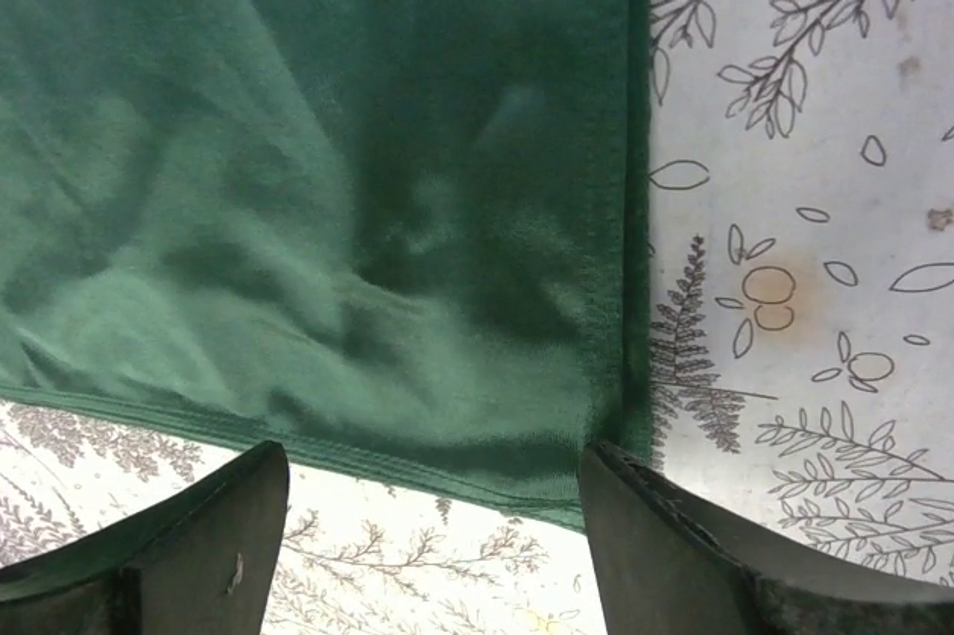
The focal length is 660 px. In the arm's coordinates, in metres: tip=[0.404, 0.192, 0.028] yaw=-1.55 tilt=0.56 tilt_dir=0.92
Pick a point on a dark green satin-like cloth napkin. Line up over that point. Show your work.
Dark green satin-like cloth napkin: at (230, 224)
Spot straight below the gripper: (472, 403)
Gap right in the picture ≈ -0.070 m
Gap up in the picture ≈ 0.037 m
Picture right, in the arm's axes = (cos(yaw), sin(yaw)) = (cos(-1.55), sin(-1.55)) = (0.021, -1.000)
Picture up, in the arm's axes = (-sin(yaw), cos(yaw)) = (1.000, 0.021)
Move = gap right × picture right + gap up × picture up = -0.070 × (0.021, -1.000) + 0.037 × (1.000, 0.021) = (0.036, 0.071) m
New position = tip + move = (0.404, 0.192) + (0.036, 0.071) = (0.440, 0.263) m
Distance to move = √(0.036² + 0.071²) = 0.080 m
Lined up to begin with (within 0.02 m)? 0.080 ≥ 0.02, so no
